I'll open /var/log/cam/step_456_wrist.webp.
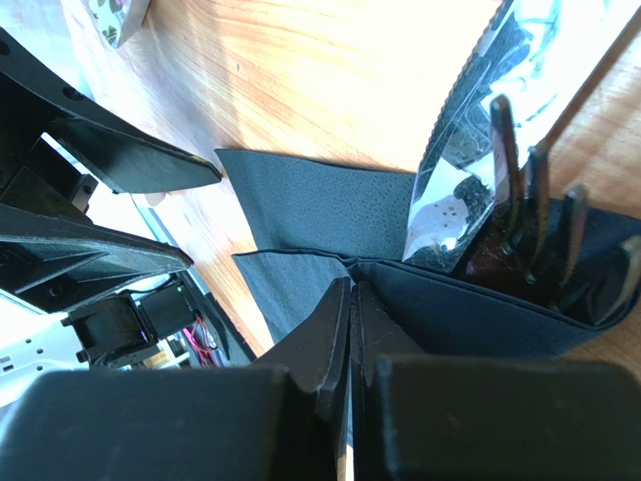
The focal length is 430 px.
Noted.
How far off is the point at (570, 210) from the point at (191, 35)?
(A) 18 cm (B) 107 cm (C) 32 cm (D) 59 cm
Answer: A
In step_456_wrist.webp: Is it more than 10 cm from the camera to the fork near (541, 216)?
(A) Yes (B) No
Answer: B
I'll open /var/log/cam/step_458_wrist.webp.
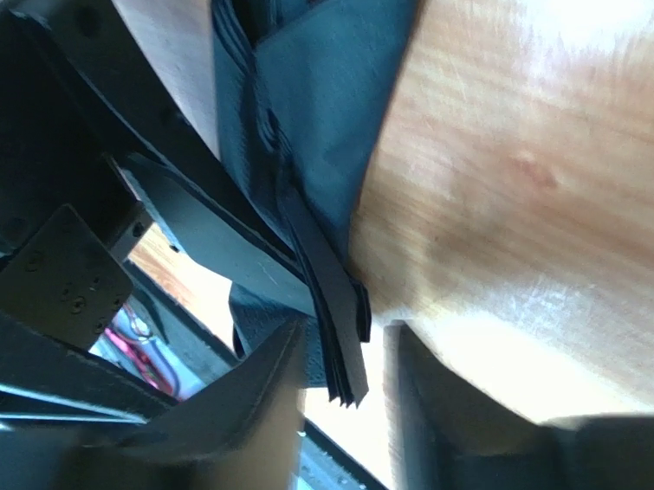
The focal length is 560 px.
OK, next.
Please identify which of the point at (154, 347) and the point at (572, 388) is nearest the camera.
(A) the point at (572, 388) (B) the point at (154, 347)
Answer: A
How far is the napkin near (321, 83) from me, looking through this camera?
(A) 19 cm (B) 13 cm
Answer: B
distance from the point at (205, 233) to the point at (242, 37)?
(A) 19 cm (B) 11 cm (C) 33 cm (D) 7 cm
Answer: D
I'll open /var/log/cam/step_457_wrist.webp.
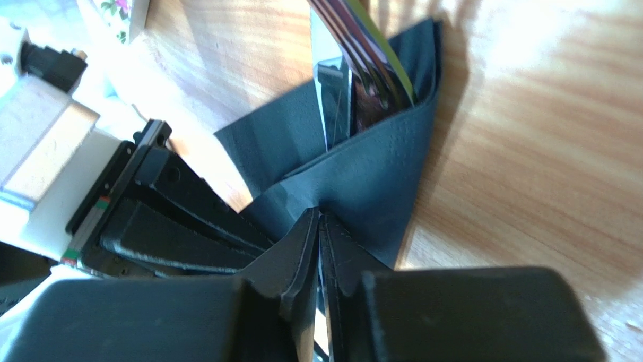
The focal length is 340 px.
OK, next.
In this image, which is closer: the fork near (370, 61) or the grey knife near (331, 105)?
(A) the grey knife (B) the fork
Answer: B
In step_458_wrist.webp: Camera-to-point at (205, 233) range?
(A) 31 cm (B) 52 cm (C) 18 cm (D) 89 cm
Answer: C
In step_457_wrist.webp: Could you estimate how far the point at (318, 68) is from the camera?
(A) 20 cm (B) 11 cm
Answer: B
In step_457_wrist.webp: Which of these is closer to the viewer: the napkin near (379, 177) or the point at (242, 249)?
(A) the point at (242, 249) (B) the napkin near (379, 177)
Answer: B
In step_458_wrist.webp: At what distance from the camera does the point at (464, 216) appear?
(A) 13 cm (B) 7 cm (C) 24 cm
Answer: A
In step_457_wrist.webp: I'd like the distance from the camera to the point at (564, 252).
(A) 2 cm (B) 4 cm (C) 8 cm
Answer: C
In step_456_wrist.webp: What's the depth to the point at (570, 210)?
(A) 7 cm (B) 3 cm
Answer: A
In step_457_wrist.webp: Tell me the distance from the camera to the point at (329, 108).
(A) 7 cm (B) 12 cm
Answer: B
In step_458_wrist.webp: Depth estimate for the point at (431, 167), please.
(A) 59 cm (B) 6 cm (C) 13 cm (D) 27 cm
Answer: C
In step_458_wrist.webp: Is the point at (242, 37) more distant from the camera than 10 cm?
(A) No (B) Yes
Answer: B
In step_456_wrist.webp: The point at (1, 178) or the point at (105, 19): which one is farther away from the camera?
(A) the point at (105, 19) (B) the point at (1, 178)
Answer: A
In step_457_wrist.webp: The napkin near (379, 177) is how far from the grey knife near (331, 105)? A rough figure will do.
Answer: 3 cm
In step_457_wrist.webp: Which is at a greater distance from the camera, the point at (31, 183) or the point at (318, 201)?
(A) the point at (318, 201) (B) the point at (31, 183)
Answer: A
